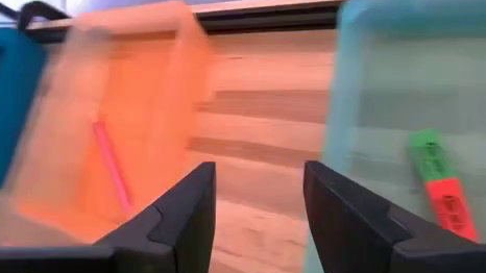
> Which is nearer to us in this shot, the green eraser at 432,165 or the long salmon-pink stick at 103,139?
The green eraser
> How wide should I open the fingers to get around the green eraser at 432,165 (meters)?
0.024 m
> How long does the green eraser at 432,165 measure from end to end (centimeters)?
3.9 cm
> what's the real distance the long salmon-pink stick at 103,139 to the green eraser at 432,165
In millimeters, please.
364 mm
